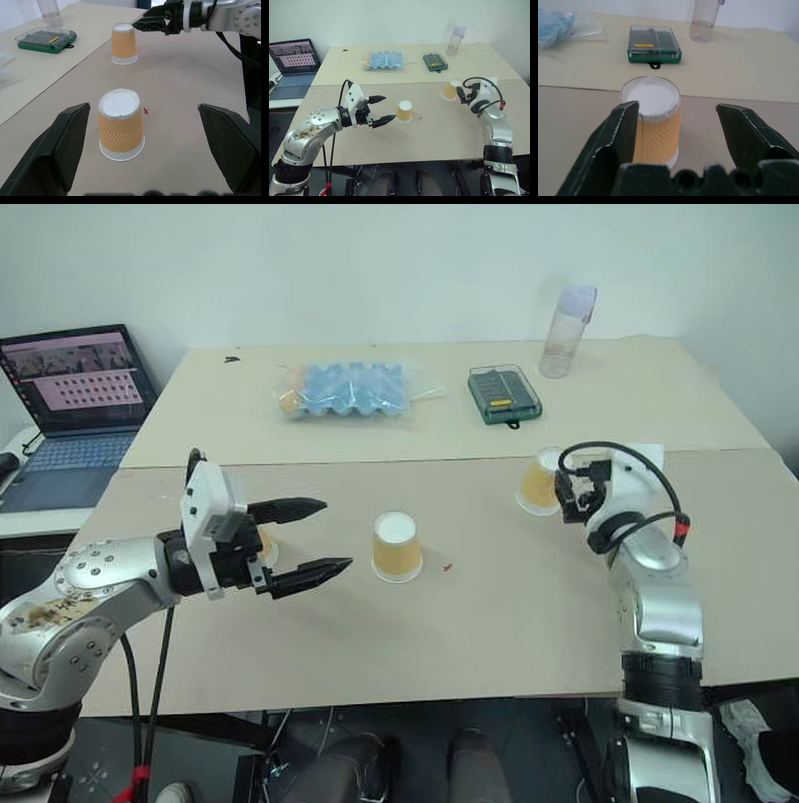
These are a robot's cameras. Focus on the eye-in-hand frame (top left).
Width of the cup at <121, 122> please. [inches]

The span of the cup at <121, 122> from edge to edge is 2.2 in.

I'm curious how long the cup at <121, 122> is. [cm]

Judging from the image, the cup at <121, 122> is about 10.0 cm long.

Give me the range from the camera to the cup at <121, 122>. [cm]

The cup at <121, 122> has a depth from the camera of 18.2 cm.

